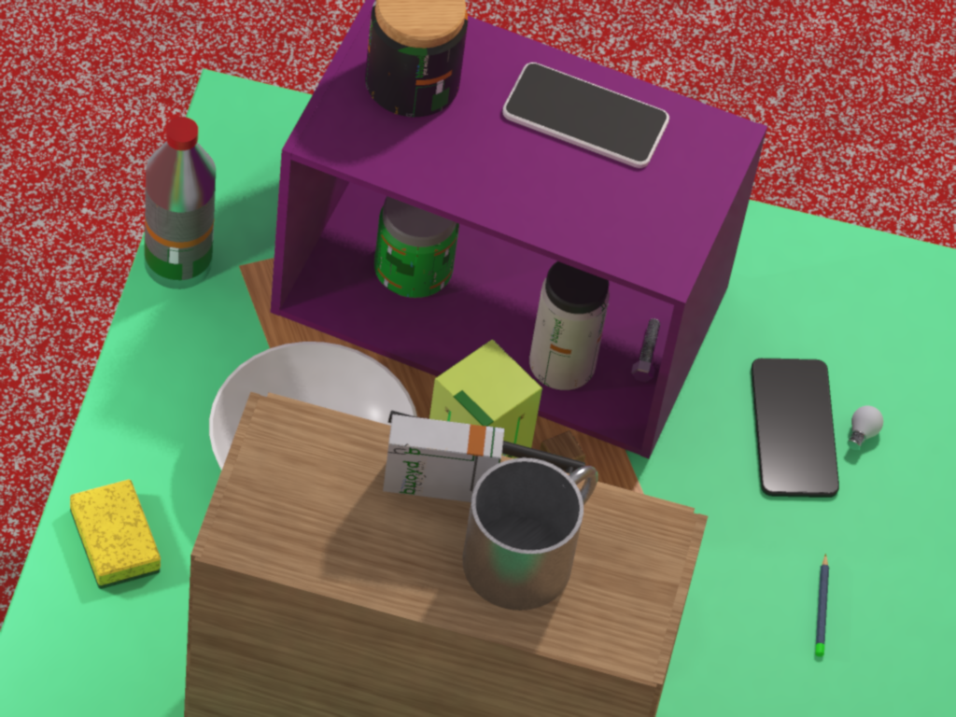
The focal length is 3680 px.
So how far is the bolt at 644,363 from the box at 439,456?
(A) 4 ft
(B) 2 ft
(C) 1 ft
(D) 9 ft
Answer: B
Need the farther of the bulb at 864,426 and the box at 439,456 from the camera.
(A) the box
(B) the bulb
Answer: B
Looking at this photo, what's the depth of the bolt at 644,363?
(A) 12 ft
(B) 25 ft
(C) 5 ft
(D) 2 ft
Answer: A
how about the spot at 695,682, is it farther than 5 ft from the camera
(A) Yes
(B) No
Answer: A
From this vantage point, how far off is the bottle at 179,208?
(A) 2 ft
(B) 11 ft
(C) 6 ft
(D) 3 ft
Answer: B
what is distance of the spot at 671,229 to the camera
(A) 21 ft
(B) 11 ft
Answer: B
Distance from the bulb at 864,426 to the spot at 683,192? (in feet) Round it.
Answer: 1 ft
